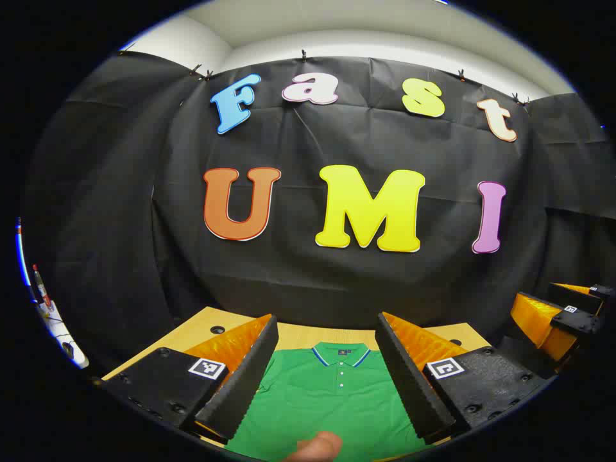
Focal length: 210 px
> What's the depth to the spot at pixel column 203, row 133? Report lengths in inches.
28.4 in or so.
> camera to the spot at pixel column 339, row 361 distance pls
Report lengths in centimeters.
Maybe 46.6 cm.
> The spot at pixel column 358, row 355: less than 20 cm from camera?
Nope.
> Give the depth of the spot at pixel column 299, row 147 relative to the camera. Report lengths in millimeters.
Roughly 674 mm from the viewpoint.
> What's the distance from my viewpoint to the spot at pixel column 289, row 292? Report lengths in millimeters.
682 mm from the camera.
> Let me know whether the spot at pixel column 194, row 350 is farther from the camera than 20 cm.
Nope.
